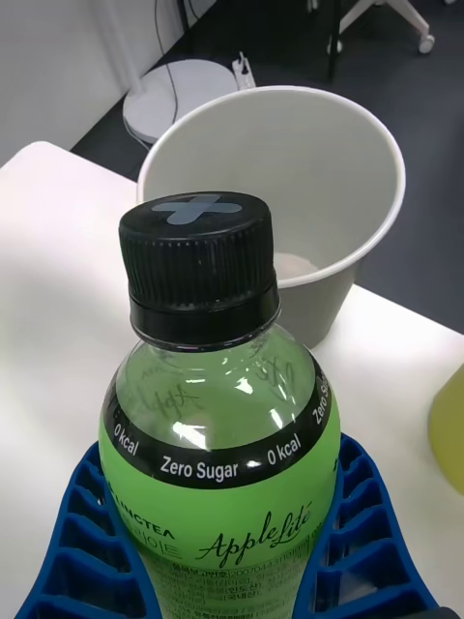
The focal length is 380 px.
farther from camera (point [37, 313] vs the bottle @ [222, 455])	point [37, 313]
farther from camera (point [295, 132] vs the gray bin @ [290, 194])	the gray bin @ [290, 194]
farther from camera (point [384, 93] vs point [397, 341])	point [384, 93]
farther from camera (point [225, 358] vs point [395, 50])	point [395, 50]
